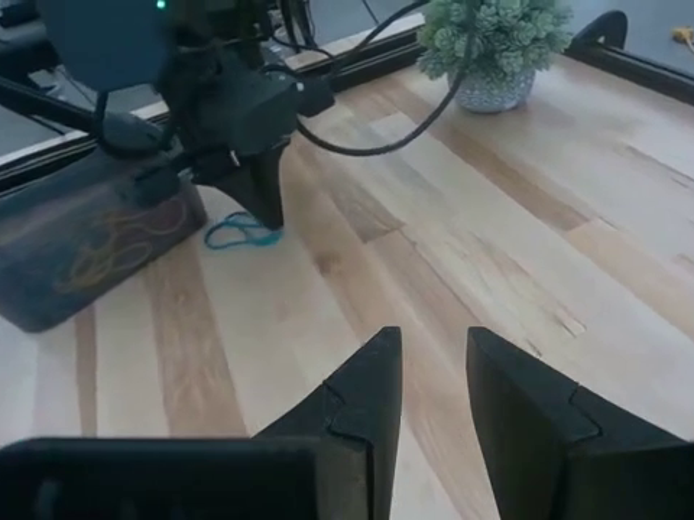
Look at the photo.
[INFO] the shallow dark grey plastic bin at (36, 250) along-axis distance ahead of gripper: 231 millimetres
[INFO] the shallow dark grey plastic bin at (36, 250) L-R distance from jaws: Left: 274 millimetres
